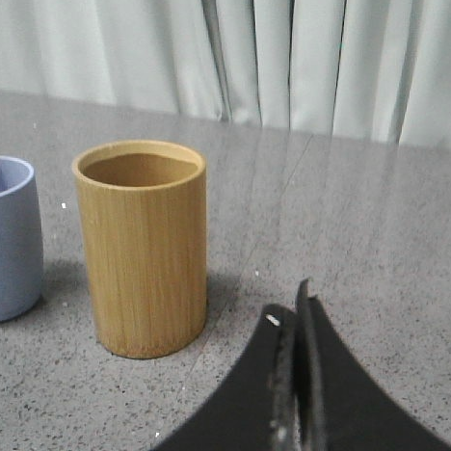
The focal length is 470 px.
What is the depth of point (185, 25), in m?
0.759
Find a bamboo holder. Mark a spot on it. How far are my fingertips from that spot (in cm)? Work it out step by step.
Where the fingertips would meet: pixel (296, 338), depth ≈ 11.7 cm
Bamboo holder: pixel (129, 200), depth ≈ 27.5 cm
Ahead = object depth - fingertip depth = 27.5 - 11.7 = 15.8 cm
Right of the fingertips ≈ -9.2 cm
Down from the fingertips ≈ -3.6 cm
Total distance = √(ahead² + right² + down²) = √(15.8² + (-9.2)² + (-3.6)²) = 18.6 cm
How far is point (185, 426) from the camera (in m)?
0.067
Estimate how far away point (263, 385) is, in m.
0.077
